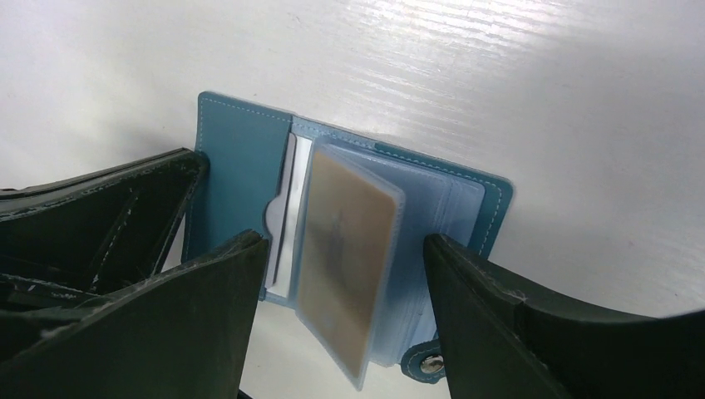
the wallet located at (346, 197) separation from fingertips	2 centimeters.
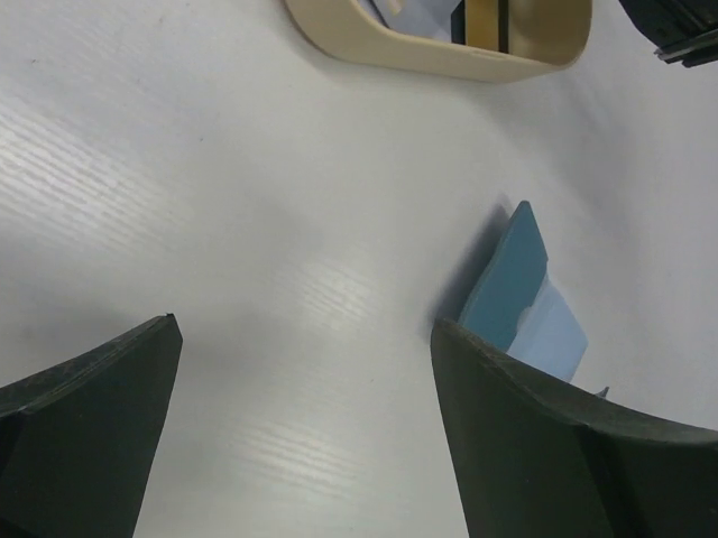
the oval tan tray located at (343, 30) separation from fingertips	13 centimeters.
